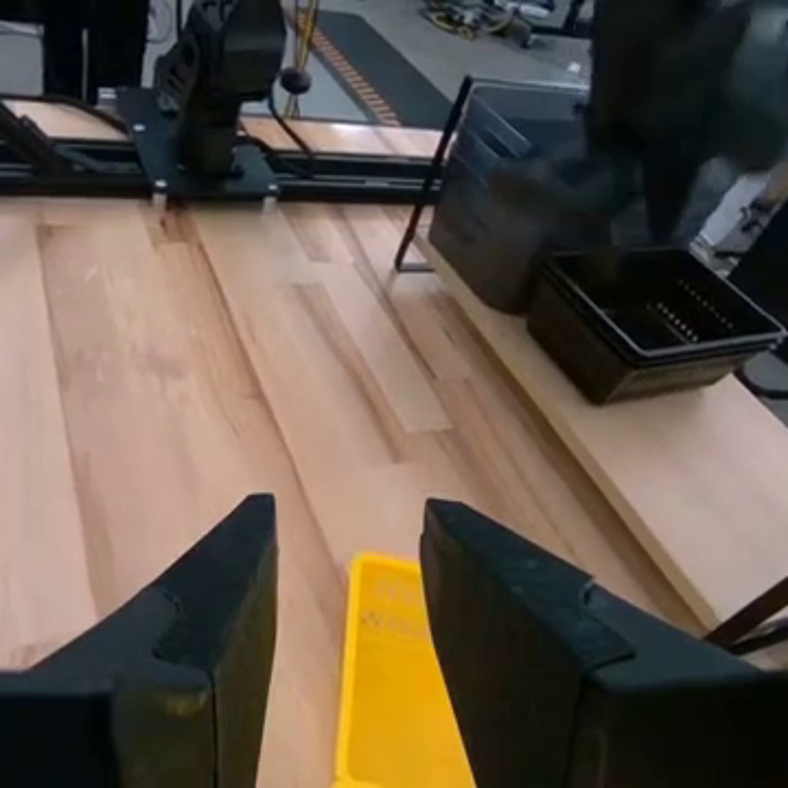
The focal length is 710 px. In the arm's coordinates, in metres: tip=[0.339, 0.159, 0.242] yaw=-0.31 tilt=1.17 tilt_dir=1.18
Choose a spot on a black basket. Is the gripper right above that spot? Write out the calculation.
Black basket: at (613, 338)
Where the gripper would land: below the picture
Offset right in the picture ≈ 0.242 m
Offset up in the picture ≈ 0.303 m
Picture right, in the arm's axes = (cos(yaw), sin(yaw)) = (cos(-0.31), sin(-0.31)) = (0.952, -0.305)
Picture up, in the arm's axes = (-sin(yaw), cos(yaw)) = (0.305, 0.952)
Move = offset right × picture right + offset up × picture up = 0.242 × (0.952, -0.305) + 0.303 × (0.305, 0.952) = (0.323, 0.215) m
New position = tip + move = (0.339, 0.159) + (0.323, 0.215) = (0.662, 0.374) m
Length of the move = √(0.323² + 0.215²) = 0.388 m
Lined up (within 0.02 m)? 0.388 ≥ 0.02, so no
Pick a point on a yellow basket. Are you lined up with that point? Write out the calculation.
Yellow basket: at (399, 740)
Where the gripper would land: below the picture
Offset right in the picture ≈ 0.095 m
Offset up in the picture ≈ 0.069 m
Picture right, in the arm's axes = (cos(yaw), sin(yaw)) = (cos(-0.31), sin(-0.31)) = (0.952, -0.305)
Picture up, in the arm's axes = (-sin(yaw), cos(yaw)) = (0.305, 0.952)
Move = offset right × picture right + offset up × picture up = 0.095 × (0.952, -0.305) + 0.069 × (0.305, 0.952) = (0.111, 0.037) m
New position = tip + move = (0.339, 0.159) + (0.111, 0.037) = (0.450, 0.196) m
Length of the move = √(0.111² + 0.037²) = 0.117 m
Lined up (within 0.02 m)? 0.117 ≥ 0.02, so no
